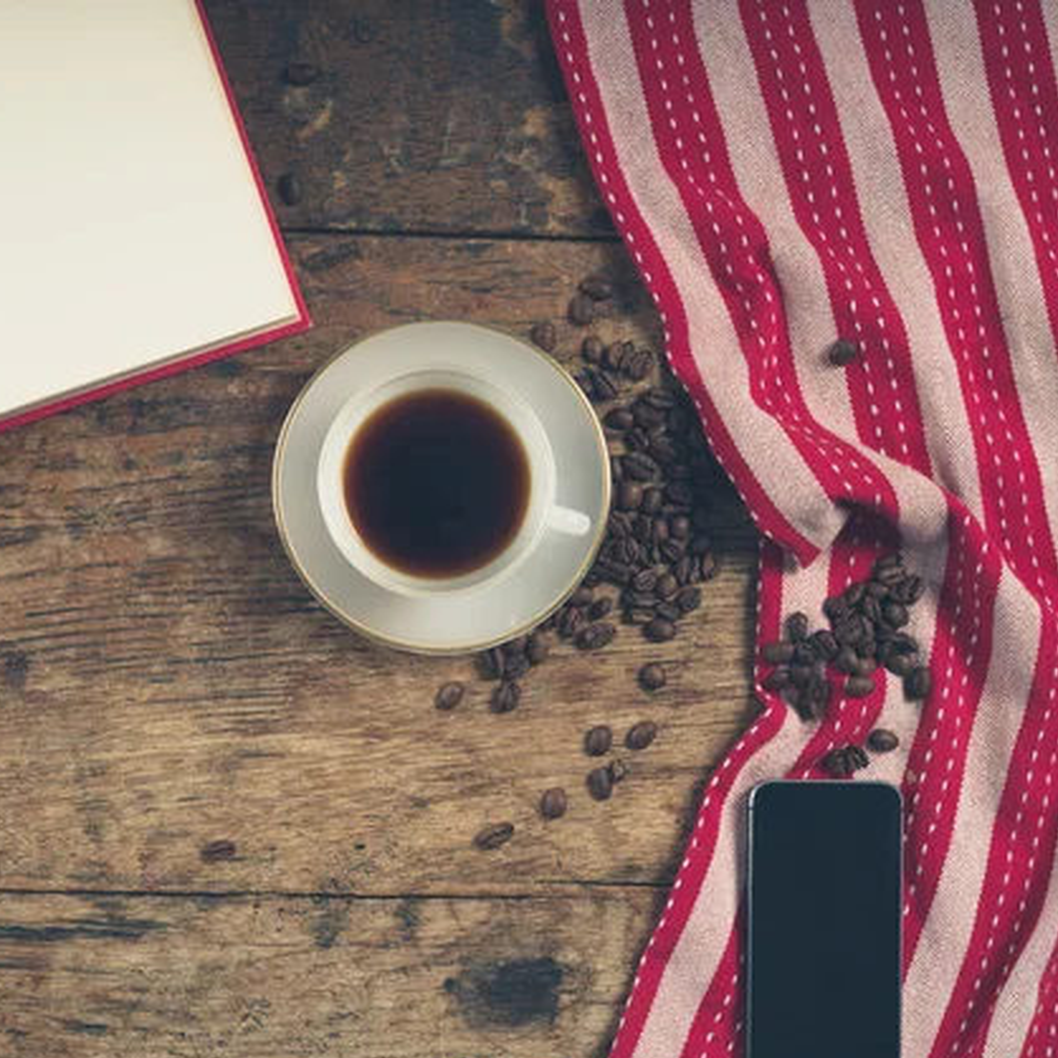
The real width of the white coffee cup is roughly 0.091 metres.
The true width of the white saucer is 0.134 metres.
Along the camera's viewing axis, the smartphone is 0.872 metres out.
